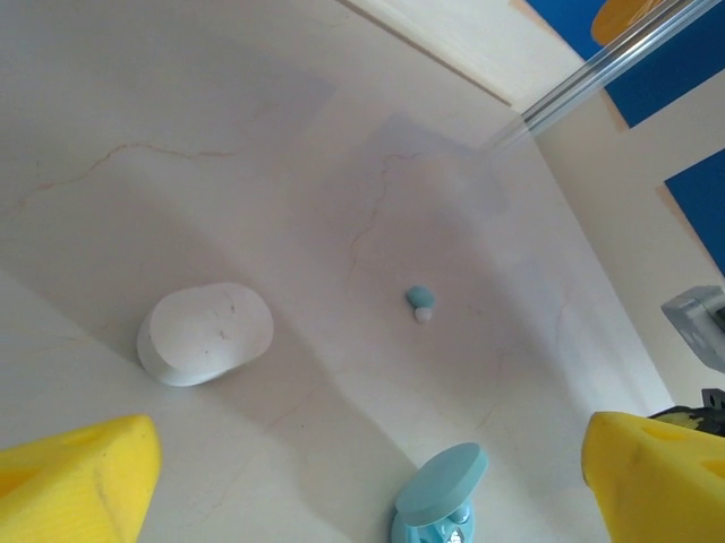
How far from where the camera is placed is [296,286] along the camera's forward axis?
0.889 feet

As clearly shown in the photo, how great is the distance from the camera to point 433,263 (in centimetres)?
38.6

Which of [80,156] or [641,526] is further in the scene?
[80,156]

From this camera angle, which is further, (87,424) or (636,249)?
(636,249)

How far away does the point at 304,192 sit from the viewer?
12.49 inches

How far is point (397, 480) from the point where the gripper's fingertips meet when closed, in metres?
0.181

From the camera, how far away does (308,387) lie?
0.796 feet

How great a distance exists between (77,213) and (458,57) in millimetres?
652

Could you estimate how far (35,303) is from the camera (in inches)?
6.95

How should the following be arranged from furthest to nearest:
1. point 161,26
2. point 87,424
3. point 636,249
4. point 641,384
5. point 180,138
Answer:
point 636,249 > point 641,384 > point 161,26 > point 180,138 > point 87,424

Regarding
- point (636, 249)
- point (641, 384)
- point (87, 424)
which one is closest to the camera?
point (87, 424)

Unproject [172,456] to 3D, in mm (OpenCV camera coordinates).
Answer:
(-79, 77, 183)

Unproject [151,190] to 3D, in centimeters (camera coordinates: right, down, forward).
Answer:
(-11.3, -4.3, 23.6)

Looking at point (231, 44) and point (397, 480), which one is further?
point (231, 44)

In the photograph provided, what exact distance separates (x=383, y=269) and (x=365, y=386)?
97 millimetres

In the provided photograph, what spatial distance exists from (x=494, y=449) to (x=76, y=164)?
12.40 inches

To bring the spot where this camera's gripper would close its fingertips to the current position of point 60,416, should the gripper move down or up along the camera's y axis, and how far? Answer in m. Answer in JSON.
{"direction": "down", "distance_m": 0.020}

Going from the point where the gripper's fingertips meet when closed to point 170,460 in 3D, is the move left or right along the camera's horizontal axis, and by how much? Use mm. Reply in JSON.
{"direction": "left", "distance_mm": 81}

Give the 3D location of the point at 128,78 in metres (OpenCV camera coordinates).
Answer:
(-0.139, -0.114, 0.261)

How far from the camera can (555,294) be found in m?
0.530

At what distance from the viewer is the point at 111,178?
0.224 metres

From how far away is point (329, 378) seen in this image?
0.255 meters

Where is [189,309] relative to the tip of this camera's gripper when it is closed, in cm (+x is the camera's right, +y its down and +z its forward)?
(-7.6, -1.8, 9.6)

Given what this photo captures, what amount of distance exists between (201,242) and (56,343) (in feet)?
0.284

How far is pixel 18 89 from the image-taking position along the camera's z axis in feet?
0.702

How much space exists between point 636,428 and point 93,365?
188mm
